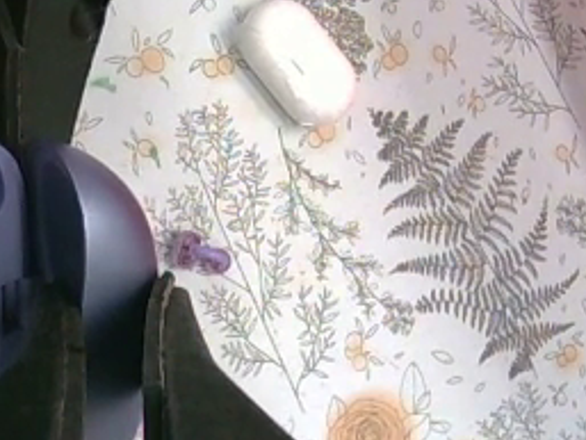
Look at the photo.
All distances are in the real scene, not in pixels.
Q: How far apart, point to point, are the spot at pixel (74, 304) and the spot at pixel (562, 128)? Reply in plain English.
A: The distance separating the spot at pixel (74, 304) and the spot at pixel (562, 128) is roughly 42.8 cm.
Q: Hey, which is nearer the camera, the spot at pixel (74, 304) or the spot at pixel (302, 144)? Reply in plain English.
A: Between the spot at pixel (74, 304) and the spot at pixel (302, 144), the one closer to the camera is the spot at pixel (74, 304).
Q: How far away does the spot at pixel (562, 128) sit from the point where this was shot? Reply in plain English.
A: Looking through the camera, the spot at pixel (562, 128) is about 51.5 cm away.
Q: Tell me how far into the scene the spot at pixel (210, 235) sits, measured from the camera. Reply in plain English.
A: In this image, the depth of the spot at pixel (210, 235) is roughly 43.1 cm.
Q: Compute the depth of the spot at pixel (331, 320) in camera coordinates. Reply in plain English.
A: The spot at pixel (331, 320) has a depth from the camera of 45.2 cm.
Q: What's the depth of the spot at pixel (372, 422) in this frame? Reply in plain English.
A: From where the picture was taken, the spot at pixel (372, 422) is about 45.7 cm away.
